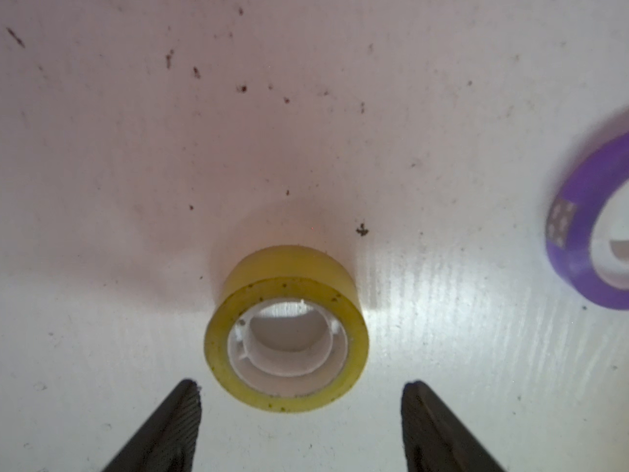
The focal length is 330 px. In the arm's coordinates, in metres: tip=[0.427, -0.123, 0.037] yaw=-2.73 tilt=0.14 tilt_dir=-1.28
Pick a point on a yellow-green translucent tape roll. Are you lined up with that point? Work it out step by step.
Yellow-green translucent tape roll: at (286, 340)
Spot straight below the gripper: (297, 371)
Gap right in the picture ≈ -0.004 m
Gap up in the picture ≈ 0.002 m
Picture right, in the arm's axes = (cos(yaw), sin(yaw)) = (cos(-2.73), sin(-2.73)) = (-0.916, -0.400)
Picture up, in the arm's axes = (-sin(yaw), cos(yaw)) = (0.400, -0.916)
Move = gap right × picture right + gap up × picture up = -0.004 × (-0.916, -0.400) + 0.002 × (0.400, -0.916) = (0.004, 0.000) m
New position = tip + move = (0.427, -0.123) + (0.004, 0.000) = (0.431, -0.123) m
Distance to move = √(0.004² + 0.000²) = 0.004 m
Lined up (within 0.02 m)? 0.004 < 0.02, so yes
